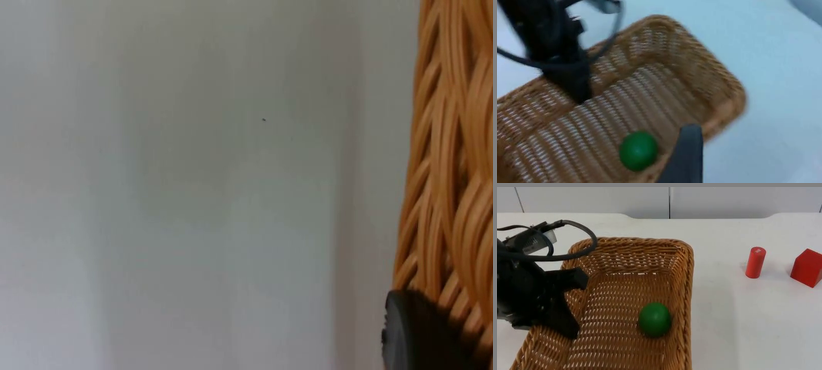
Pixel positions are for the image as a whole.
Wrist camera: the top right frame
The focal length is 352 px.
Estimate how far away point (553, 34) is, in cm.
39.5
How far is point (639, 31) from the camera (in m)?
0.552
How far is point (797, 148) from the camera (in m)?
0.549
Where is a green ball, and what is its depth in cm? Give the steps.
Location: (638, 150)
Endpoints: (621, 162), (655, 140)
Size in pixels = √((655 − 621)² + (162 − 140)²) = 40 px
Physical size ≈ 5.4 cm
Distance = focal length × physical size ÷ size in pixels = 352 × 5.4 ÷ 40 = 47.5 cm
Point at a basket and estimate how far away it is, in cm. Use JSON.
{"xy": [723, 80], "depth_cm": 50.5}
